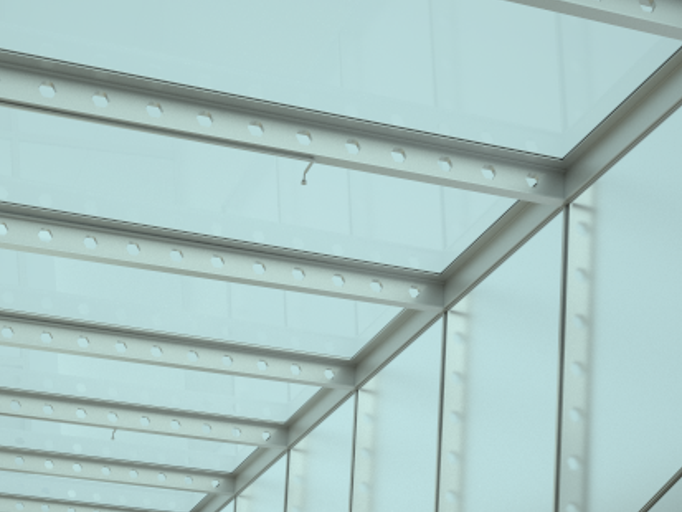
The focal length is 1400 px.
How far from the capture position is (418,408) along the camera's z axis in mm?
11000

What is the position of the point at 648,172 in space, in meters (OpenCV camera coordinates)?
(1.71, -0.41, 8.67)

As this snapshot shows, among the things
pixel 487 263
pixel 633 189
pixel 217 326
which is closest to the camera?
pixel 633 189

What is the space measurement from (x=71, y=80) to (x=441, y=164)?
235 centimetres

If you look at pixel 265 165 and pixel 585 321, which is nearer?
pixel 585 321

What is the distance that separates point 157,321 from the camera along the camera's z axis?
38.2 feet

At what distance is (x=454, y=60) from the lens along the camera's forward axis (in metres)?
8.54

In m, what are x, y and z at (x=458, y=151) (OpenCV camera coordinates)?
(0.70, -0.58, 9.34)

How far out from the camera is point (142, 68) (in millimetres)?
8518

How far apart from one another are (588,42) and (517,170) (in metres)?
1.22

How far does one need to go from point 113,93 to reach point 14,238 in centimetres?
172

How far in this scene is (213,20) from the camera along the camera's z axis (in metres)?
8.16

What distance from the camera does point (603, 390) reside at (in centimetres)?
846

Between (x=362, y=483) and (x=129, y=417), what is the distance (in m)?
2.69

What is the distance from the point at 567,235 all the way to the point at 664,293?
1356 mm

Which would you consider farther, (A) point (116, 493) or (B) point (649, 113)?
(A) point (116, 493)

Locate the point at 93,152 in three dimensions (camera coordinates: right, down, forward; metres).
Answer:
(-1.51, -0.59, 9.31)

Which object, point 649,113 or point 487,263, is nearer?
point 649,113

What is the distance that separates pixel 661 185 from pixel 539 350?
136 centimetres

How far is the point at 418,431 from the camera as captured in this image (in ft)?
35.7

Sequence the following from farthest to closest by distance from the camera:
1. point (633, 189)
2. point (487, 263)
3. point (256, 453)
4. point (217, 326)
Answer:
point (256, 453)
point (217, 326)
point (487, 263)
point (633, 189)

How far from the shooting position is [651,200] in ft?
28.0

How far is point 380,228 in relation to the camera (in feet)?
33.7
